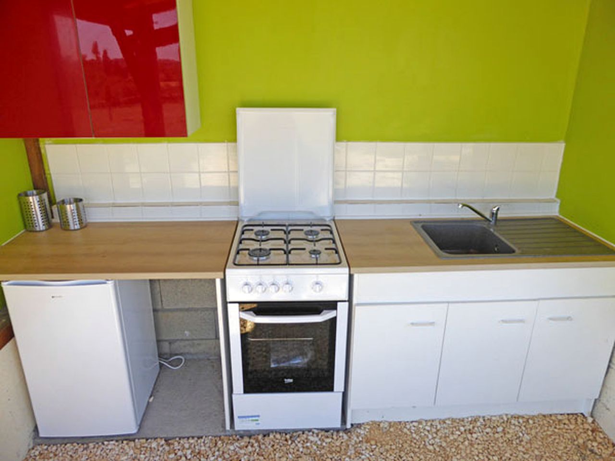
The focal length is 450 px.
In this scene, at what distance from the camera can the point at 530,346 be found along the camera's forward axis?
2.22 metres

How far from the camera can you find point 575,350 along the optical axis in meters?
2.25

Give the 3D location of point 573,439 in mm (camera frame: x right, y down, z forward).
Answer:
(1342, 1054, 2291)

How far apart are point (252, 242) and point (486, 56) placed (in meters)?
1.57

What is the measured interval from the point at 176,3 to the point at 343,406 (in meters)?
2.09

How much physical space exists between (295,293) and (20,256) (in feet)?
4.18

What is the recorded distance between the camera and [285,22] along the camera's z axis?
7.52ft

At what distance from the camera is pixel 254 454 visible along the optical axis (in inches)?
86.0

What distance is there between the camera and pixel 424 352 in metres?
2.19

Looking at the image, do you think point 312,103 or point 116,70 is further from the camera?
point 312,103

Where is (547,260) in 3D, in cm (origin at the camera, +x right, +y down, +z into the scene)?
(110, 14, 208)

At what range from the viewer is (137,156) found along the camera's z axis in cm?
247

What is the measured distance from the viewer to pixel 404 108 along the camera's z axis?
2.47 m

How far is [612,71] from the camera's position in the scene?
2.21 meters

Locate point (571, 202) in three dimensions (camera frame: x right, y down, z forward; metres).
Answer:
(1.49, -0.16, 2.55)

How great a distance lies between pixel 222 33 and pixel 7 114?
105 cm

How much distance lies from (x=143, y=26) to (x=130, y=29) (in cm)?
6

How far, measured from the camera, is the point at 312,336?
208cm

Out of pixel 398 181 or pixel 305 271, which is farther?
pixel 398 181

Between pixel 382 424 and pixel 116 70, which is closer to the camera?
pixel 116 70

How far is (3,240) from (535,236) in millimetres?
2662
